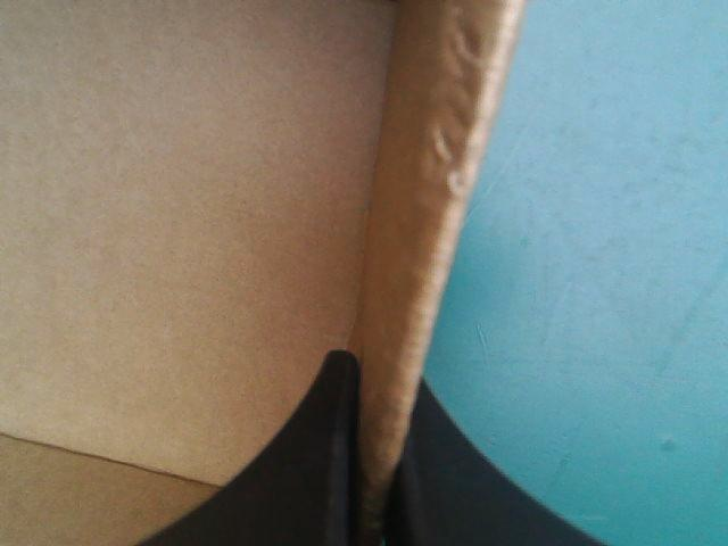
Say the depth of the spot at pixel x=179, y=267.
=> 20.4 centimeters.
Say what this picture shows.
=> A dark gripper is positioned around the wall of a cardboard box that sits against a blue-green surface.
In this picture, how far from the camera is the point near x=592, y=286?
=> 19.6 centimeters.
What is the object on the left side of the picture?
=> A brown cardboard box
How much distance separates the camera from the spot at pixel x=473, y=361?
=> 20.3 centimeters.
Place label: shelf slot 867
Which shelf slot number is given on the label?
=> Slot 867
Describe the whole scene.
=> The camera looks down closely at the edge of an open brown cardboard box, which fills the left side of the view. To the right is a blue-green surface with faint scratches and marks. Dark gripper fingers reach in from the bottom, on either side of the box wall.
